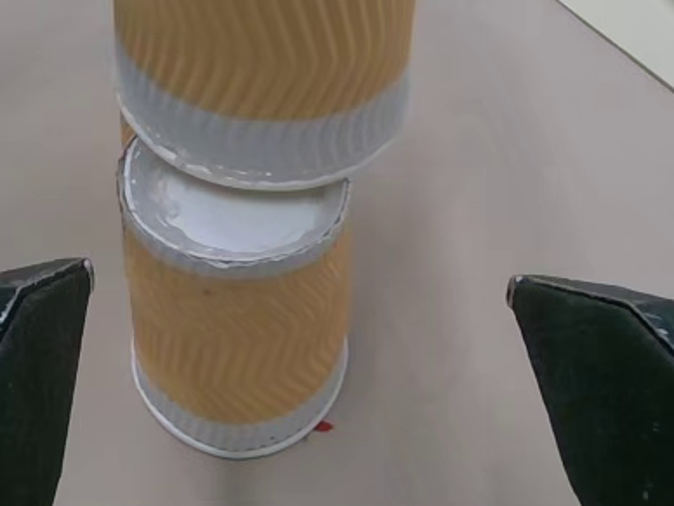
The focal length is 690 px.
Compare the depth of the spot at pixel x=579, y=393 and the spot at pixel x=363, y=456; which is closer to the camera?
spot at pixel x=579, y=393
Please compute the straight-line distance between the spot at pixel x=219, y=80 and the spot at pixel x=436, y=484. (in meters)
0.145
Quick one: depth of the spot at pixel x=436, y=484 (meters)?
0.210
Of the two, the spot at pixel x=546, y=381 and the spot at pixel x=568, y=218, which is closest to the camera?
spot at pixel x=546, y=381
Need the closer of the spot at pixel x=219, y=80 and the spot at pixel x=608, y=197 to the camera.
spot at pixel x=219, y=80
What distance separates the spot at pixel x=363, y=456 from the spot at pixel x=608, y=197 (meters)?
0.153
